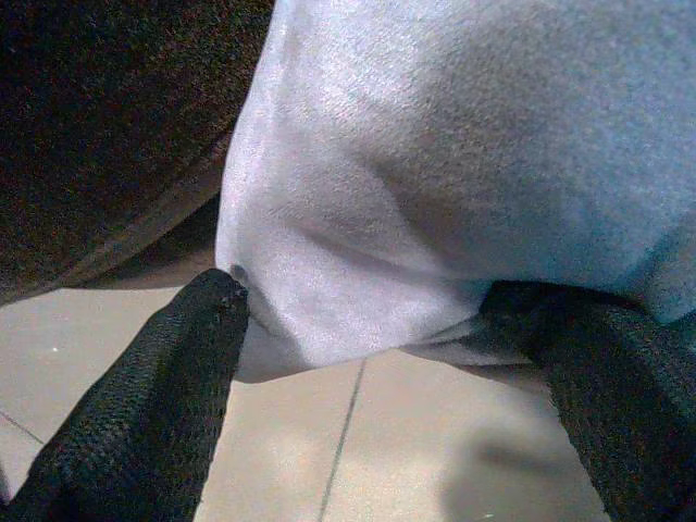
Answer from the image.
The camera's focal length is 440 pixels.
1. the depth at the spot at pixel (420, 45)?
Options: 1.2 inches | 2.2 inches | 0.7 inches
2.2 inches
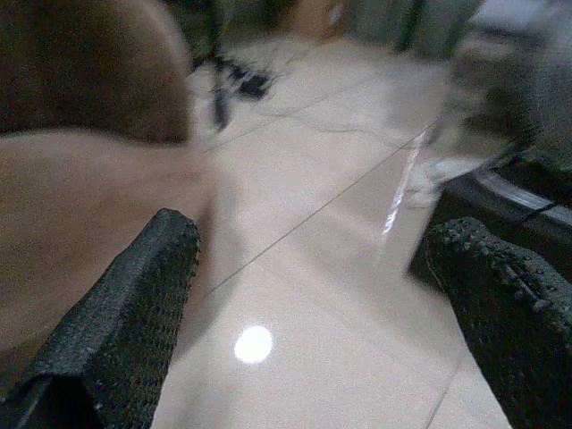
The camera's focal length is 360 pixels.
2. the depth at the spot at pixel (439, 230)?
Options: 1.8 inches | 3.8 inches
3.8 inches
